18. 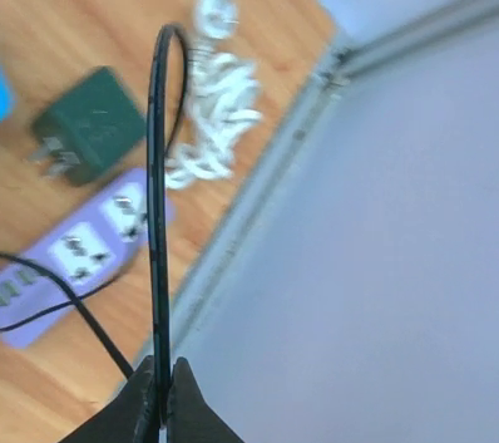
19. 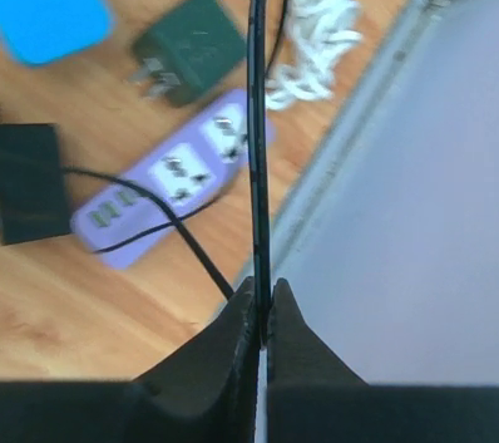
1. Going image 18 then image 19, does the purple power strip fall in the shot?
no
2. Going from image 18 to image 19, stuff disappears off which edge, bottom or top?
top
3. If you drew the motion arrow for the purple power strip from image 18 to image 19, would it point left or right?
right
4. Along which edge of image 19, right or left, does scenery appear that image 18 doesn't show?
left
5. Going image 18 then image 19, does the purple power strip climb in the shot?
yes
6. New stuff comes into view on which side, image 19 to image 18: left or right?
right
